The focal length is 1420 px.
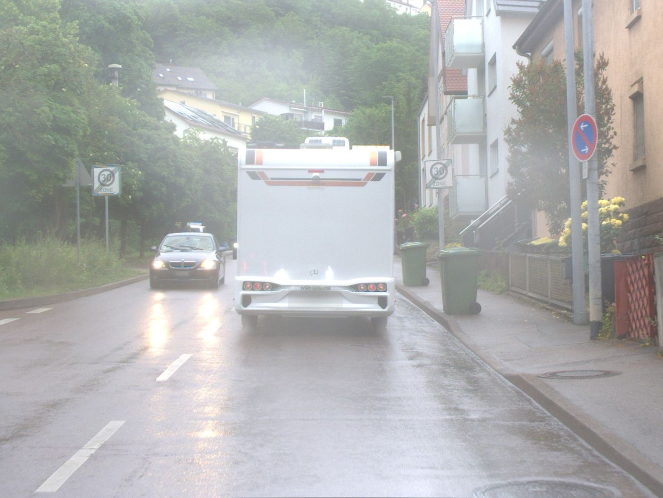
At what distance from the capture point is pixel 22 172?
100.0 feet

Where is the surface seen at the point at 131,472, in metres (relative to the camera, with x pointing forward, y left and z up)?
(8.83, 1.24, -1.37)

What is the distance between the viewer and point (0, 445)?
9.94m

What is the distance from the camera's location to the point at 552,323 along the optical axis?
2111cm

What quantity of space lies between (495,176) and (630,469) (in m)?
40.4

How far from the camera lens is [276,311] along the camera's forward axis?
19.3 m

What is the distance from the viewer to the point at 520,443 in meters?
10.1

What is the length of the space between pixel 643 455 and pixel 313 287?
1065 centimetres

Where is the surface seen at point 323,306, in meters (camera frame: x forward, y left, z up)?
(19.29, 0.11, -0.78)

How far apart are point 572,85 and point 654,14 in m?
2.54

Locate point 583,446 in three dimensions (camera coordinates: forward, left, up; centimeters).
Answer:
(1020, -181, -141)

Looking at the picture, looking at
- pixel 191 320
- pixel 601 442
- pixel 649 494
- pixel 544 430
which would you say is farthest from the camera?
pixel 191 320

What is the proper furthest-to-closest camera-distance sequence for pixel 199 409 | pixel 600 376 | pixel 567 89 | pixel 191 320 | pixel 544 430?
1. pixel 567 89
2. pixel 191 320
3. pixel 600 376
4. pixel 199 409
5. pixel 544 430

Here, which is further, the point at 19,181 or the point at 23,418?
the point at 19,181

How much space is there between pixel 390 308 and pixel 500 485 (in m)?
11.0

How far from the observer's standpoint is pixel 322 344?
19210 mm

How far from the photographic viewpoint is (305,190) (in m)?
19.4

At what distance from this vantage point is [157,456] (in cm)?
943

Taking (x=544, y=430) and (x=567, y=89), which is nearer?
(x=544, y=430)

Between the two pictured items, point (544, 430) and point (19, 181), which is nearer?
point (544, 430)

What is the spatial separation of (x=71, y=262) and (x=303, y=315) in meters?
15.7

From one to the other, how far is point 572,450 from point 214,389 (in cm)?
458

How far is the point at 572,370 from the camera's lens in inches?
566
